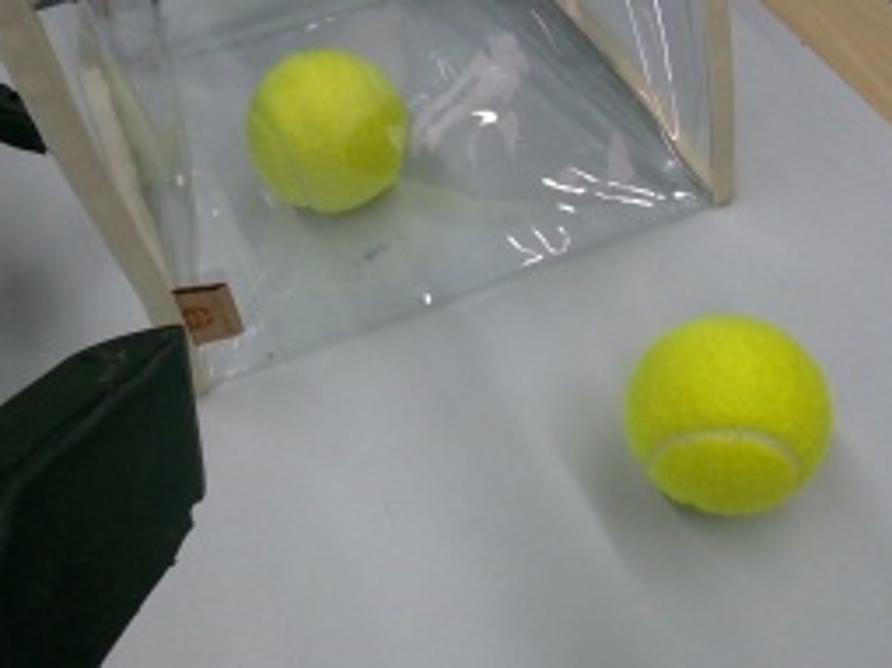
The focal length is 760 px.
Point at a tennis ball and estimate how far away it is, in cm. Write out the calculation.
Pixel: (729, 417)
Edges: (627, 414), (830, 414)
Size in the image = 830 - 627 = 203 px
Actual size ≈ 6.3 cm
Depth = focal length × actual size / size in the image = 760 × 6.3 / 203 = 23.6 cm
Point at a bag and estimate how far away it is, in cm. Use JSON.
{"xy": [526, 1], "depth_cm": 42.7}
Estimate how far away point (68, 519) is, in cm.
6.3
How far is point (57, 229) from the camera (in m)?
0.335
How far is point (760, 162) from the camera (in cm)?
36.6
